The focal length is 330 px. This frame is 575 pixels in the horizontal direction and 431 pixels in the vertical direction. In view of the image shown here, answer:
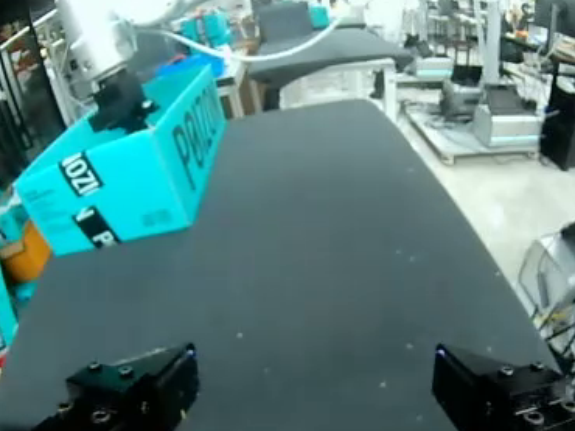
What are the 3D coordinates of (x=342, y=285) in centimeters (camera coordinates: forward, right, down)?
(33.6, 5.8, 7.3)

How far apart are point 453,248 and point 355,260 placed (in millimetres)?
117

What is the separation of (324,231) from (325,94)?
2.865m

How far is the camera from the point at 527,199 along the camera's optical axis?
143.8 centimetres

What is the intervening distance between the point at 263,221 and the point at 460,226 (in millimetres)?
260

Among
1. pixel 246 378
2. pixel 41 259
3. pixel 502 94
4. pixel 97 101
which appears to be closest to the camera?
pixel 246 378

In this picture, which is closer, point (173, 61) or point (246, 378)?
point (246, 378)

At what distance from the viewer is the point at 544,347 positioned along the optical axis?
221 mm

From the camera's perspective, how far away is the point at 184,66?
54.84 inches

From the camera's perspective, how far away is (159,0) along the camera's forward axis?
44.0cm

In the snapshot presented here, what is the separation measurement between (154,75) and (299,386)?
1.530 metres

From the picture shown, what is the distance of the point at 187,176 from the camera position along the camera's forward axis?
1.551ft

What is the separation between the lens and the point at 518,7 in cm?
275.1

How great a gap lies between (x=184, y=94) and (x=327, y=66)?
36.36 inches

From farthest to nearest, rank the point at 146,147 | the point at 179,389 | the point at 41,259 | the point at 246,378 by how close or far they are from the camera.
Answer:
the point at 41,259
the point at 146,147
the point at 246,378
the point at 179,389

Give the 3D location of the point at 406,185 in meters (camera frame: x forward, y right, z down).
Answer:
(0.454, 0.171, -0.045)

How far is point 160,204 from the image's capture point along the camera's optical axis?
436 millimetres

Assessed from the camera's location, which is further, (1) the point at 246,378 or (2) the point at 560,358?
(2) the point at 560,358

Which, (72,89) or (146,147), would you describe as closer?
(146,147)

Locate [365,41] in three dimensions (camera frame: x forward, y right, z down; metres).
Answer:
(1.555, 0.397, -0.945)

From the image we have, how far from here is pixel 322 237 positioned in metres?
0.400

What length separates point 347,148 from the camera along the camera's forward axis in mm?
573

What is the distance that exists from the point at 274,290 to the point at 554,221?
1.653 metres
